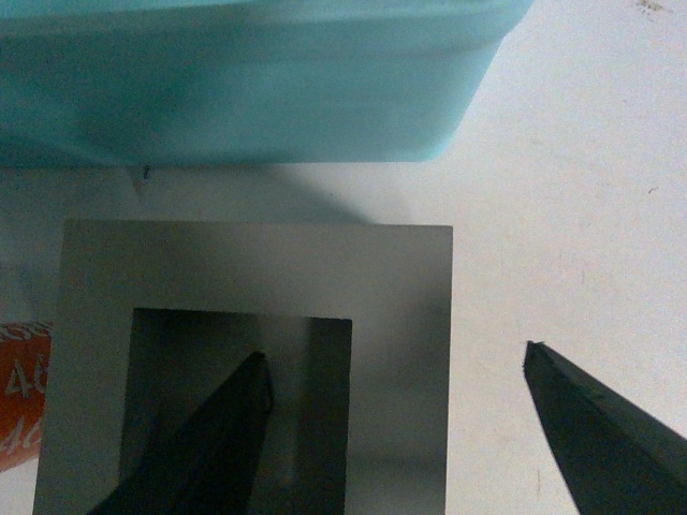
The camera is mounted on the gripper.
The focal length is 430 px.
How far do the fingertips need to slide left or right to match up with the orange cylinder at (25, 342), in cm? left: 11 cm
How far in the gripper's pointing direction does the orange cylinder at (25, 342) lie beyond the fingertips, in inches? 1 in
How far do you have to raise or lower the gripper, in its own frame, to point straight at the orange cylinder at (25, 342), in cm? down: 2 cm
